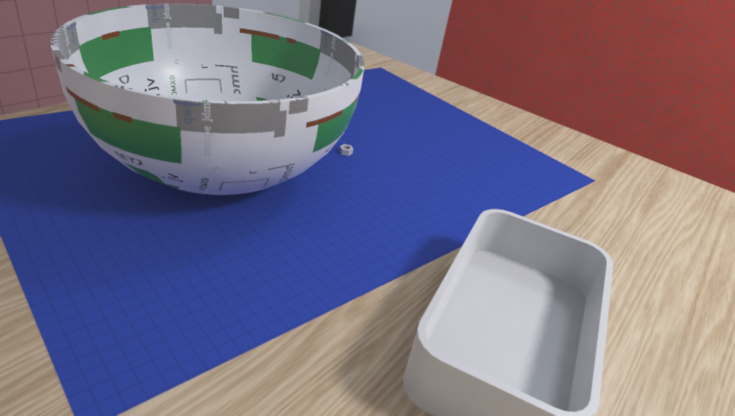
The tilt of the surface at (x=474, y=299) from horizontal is 0 deg.
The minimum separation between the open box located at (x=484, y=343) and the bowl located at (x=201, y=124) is 3.9 inches.
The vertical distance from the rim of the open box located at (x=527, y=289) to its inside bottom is 1.2 inches.
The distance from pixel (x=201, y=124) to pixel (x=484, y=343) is 7.1 inches.
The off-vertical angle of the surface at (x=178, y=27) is 5 deg.
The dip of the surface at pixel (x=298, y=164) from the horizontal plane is 63 deg.
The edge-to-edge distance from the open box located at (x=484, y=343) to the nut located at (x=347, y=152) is 5.4 inches.
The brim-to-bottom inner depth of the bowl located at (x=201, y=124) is 3.4 inches.
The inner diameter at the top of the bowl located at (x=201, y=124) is 7.0 inches.
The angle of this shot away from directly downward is 56 deg.
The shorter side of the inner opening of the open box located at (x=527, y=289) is 2.8 inches.
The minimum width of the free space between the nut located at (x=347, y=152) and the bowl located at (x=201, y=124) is 1.3 inches.
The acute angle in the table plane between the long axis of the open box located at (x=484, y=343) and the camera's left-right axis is 64 deg.
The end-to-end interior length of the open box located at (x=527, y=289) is 5.0 inches.
